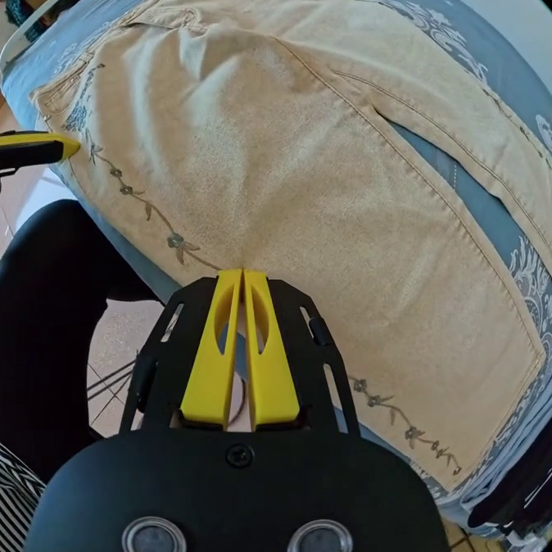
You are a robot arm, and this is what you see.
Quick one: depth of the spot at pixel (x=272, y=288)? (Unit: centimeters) 10.6 centimeters
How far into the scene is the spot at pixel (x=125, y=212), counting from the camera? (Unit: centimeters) 18.3 centimeters
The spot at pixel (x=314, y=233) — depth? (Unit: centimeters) 19.9 centimeters
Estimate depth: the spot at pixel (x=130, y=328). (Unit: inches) 29.9 inches
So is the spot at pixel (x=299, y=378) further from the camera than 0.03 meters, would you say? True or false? true
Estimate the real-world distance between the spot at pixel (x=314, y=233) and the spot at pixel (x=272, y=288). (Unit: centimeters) 10.8 centimeters
